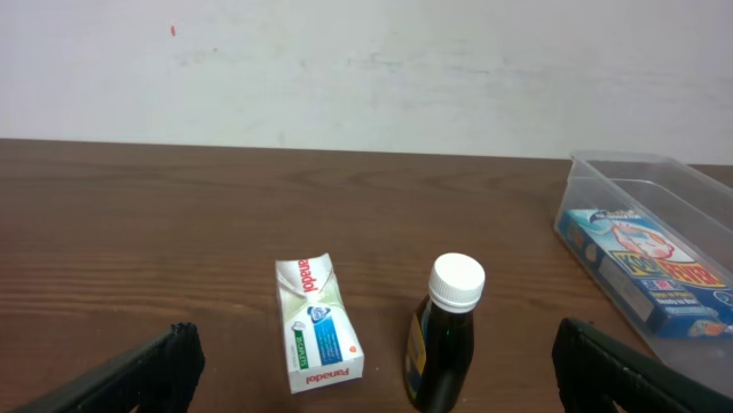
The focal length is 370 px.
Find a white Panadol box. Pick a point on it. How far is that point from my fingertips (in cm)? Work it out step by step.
Where the fingertips would meet: pixel (365, 339), depth ≈ 9.5 cm
White Panadol box: pixel (324, 356), depth ≈ 24.7 cm
Ahead = object depth − fingertip depth = 24.7 − 9.5 = 15.2 cm
Right of the fingertips ≈ -2.9 cm
Down from the fingertips ≈ 6.5 cm
Distance = √(ahead² + right² + down²) = √(15.2² + (-2.9)² + 6.5²) = 16.8 cm
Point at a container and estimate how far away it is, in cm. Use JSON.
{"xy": [643, 184], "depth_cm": 43.2}
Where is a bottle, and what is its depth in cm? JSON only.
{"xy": [439, 351], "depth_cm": 22.0}
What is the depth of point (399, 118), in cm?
59.3
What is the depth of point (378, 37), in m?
0.526
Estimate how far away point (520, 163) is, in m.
0.634
